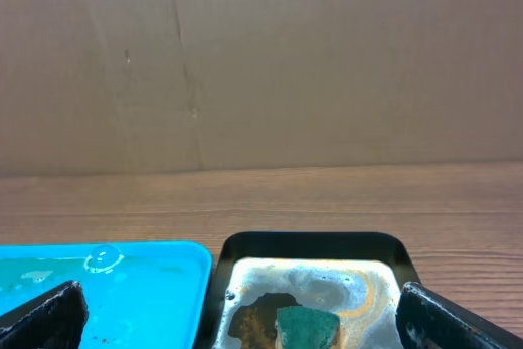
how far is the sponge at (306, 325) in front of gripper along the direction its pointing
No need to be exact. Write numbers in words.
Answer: Twelve centimetres
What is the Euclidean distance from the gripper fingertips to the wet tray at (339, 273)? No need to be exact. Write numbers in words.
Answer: Twenty-eight centimetres
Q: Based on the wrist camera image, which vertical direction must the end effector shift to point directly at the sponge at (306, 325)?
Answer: Down
